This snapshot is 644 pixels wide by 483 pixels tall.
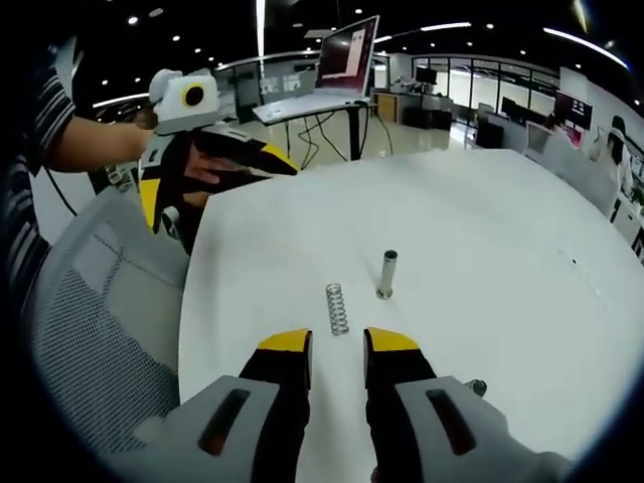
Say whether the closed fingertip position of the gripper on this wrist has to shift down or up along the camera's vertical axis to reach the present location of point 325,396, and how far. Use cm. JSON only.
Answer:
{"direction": "down", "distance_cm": 6.5}

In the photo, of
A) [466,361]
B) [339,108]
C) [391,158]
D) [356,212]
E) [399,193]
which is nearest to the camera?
[466,361]

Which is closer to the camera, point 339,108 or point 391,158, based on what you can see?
point 339,108

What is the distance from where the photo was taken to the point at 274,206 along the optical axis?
36.0cm

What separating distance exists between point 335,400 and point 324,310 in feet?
0.297

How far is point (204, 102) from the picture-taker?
163 millimetres

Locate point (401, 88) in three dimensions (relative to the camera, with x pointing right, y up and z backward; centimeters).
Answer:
(168.0, 354.1, -394.5)

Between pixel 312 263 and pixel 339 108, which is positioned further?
pixel 339 108

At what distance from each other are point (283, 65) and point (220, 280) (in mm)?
5770

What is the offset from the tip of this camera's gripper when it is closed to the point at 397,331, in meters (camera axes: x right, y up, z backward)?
(0.057, -0.025, -0.050)

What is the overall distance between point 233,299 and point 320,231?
147 mm

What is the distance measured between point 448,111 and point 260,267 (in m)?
5.420

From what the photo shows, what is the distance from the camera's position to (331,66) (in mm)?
515

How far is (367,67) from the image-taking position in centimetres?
37.8

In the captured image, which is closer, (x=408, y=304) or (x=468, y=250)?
(x=408, y=304)

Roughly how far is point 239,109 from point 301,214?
5595 mm

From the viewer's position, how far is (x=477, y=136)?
321.9 centimetres

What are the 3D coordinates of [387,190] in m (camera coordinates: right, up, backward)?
(0.104, 0.085, -0.376)

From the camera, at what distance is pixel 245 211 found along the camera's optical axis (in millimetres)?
356

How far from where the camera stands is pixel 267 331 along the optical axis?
185 millimetres

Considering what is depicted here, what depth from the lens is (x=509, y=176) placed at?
1.424 ft

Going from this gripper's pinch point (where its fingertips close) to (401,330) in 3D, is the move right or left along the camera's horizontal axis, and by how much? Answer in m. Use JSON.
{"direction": "right", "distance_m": 0.061}

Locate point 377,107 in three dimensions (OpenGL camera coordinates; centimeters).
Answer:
(110.7, 308.7, -429.8)

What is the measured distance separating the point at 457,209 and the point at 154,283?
0.471 metres

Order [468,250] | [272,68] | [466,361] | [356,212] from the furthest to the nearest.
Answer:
[272,68] → [356,212] → [468,250] → [466,361]

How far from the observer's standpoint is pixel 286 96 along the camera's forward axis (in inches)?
172.19

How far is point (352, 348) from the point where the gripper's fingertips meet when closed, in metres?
0.057
